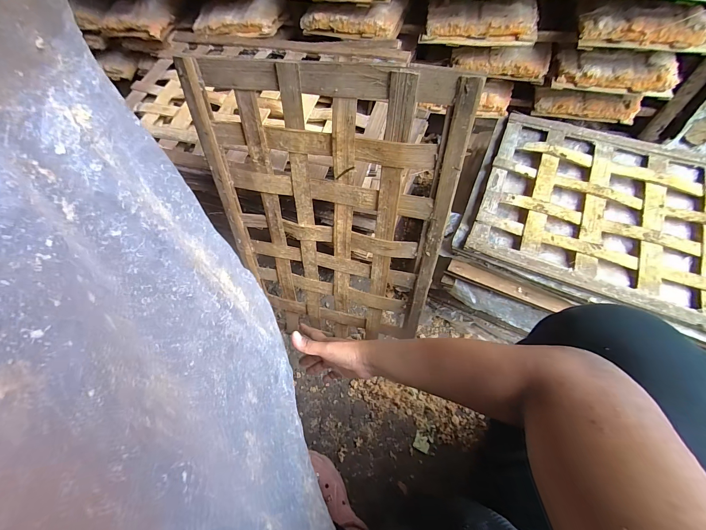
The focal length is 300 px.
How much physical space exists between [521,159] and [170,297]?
25.27 inches

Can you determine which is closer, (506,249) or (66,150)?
(66,150)

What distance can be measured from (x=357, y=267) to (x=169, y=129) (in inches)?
16.64

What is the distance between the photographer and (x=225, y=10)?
74.2 centimetres

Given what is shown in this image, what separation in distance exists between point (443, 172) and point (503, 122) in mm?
397

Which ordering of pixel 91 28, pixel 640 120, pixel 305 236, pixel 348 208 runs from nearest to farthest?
pixel 348 208
pixel 305 236
pixel 640 120
pixel 91 28

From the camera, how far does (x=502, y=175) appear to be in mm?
574

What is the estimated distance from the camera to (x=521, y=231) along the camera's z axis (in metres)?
0.53

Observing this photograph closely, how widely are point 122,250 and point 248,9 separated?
0.80 m

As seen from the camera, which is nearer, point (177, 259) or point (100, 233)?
point (100, 233)

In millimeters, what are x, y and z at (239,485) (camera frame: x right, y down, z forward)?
(-91, 176, 244)

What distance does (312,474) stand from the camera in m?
0.35

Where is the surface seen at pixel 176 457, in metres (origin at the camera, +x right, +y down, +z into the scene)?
(-0.108, 0.118, 0.185)

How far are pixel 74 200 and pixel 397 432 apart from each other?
63.4 centimetres

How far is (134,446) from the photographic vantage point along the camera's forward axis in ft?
0.54

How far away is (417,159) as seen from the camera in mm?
352

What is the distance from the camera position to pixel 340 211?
44.3 cm

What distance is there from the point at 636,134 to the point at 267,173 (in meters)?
0.97

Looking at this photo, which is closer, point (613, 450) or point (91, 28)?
point (613, 450)

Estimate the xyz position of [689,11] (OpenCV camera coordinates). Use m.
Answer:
(0.608, -0.457, 0.548)

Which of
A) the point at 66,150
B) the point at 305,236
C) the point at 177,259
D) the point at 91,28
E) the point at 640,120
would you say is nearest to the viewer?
the point at 66,150

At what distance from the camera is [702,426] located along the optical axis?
0.26 m

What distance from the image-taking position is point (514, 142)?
0.60m
